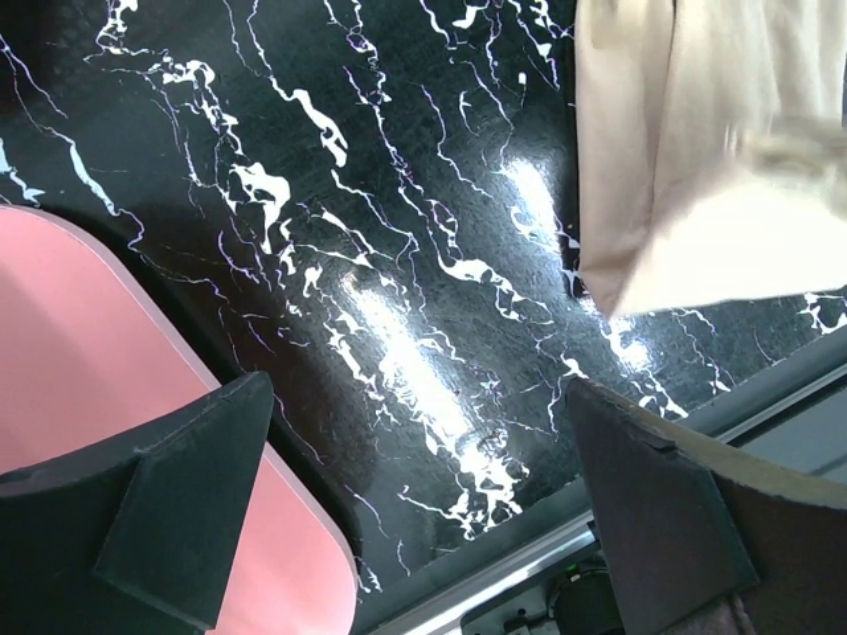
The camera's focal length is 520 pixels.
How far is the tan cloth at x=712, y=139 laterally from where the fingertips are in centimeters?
right: 17.7 cm
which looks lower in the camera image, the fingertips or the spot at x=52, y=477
the spot at x=52, y=477
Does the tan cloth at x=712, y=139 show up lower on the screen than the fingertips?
no
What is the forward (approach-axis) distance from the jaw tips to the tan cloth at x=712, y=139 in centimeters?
approx. 20.7 cm
